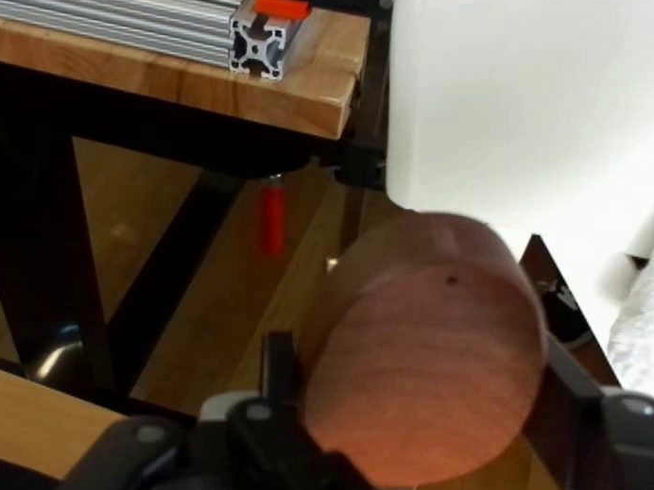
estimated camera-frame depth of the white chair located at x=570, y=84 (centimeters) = 23.1
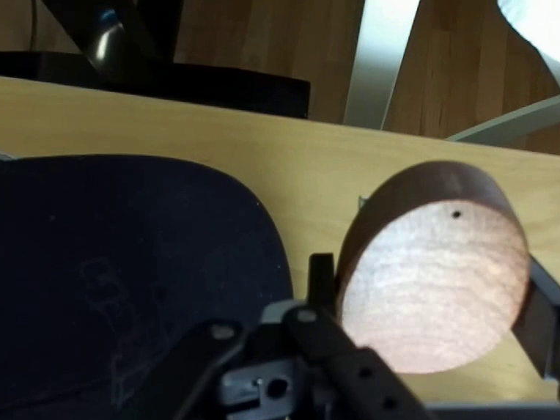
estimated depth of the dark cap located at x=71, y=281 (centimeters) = 20.4
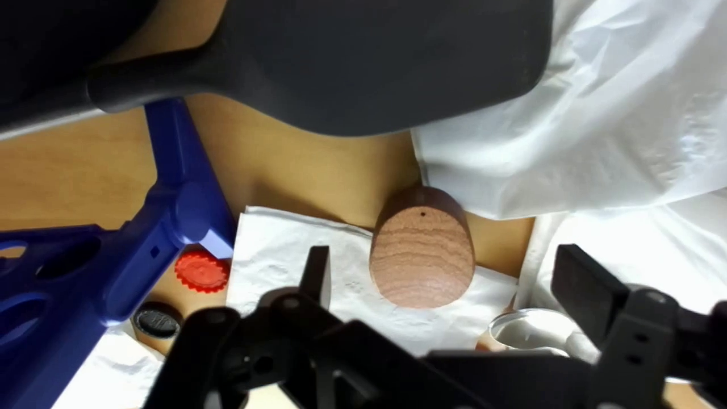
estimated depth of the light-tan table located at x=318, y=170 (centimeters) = 20.9
